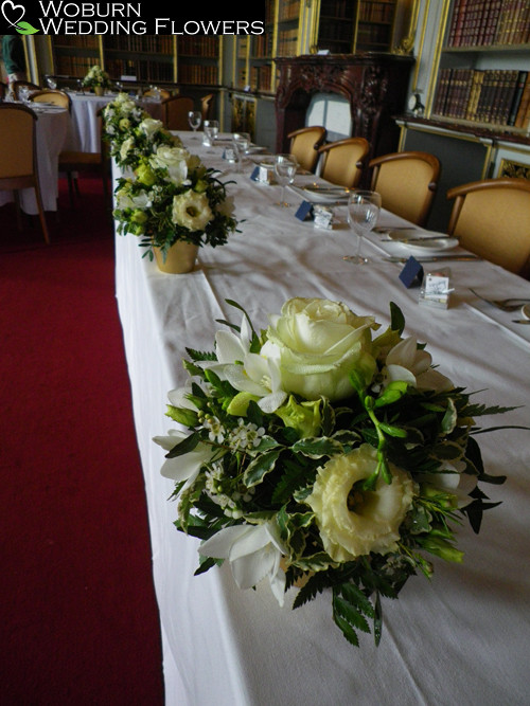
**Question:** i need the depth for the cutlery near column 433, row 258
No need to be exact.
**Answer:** About 5 ft.

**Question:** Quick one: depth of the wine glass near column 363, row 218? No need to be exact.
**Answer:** About 5 ft.

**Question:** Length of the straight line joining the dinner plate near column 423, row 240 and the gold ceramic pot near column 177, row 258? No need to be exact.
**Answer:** About 2 ft.

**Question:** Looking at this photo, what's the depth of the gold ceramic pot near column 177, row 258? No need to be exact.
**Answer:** About 5 ft.

